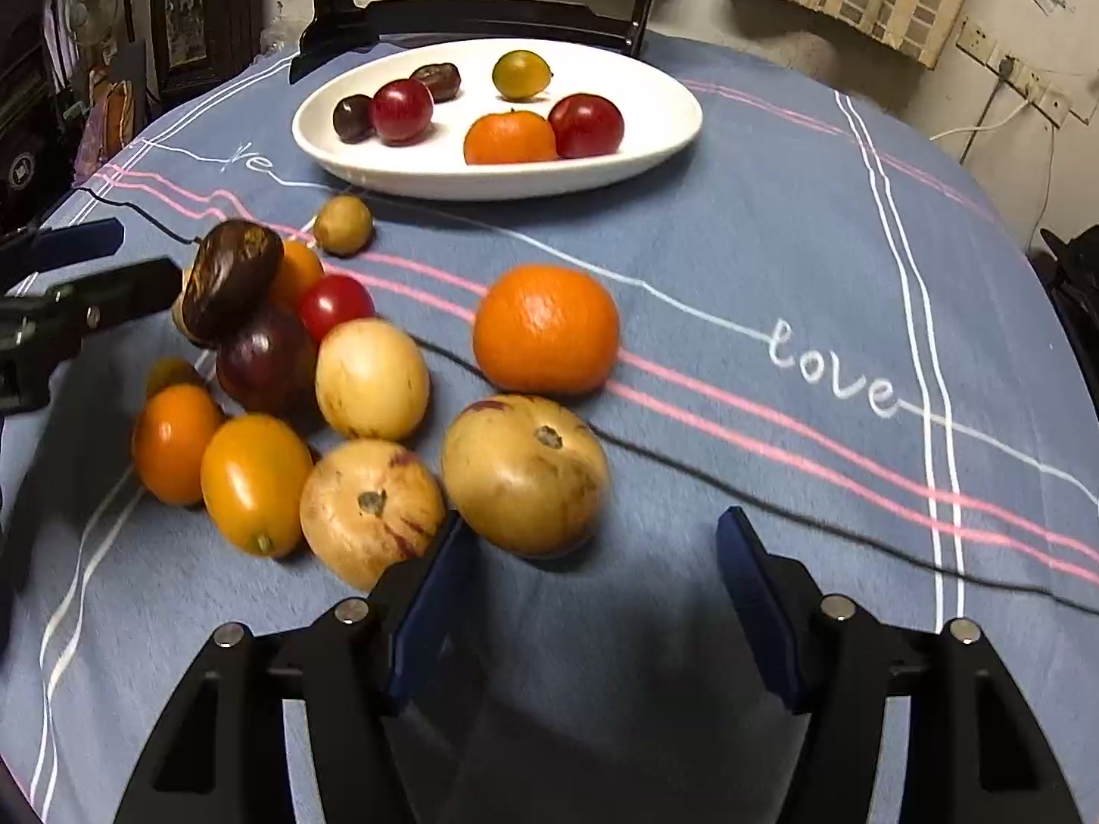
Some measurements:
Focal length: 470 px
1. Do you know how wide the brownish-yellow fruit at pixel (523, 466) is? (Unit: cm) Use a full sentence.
The real-world width of the brownish-yellow fruit at pixel (523, 466) is close to 4.3 cm.
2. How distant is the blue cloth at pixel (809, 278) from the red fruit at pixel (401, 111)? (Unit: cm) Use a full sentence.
The red fruit at pixel (401, 111) and the blue cloth at pixel (809, 278) are 23.7 cm apart.
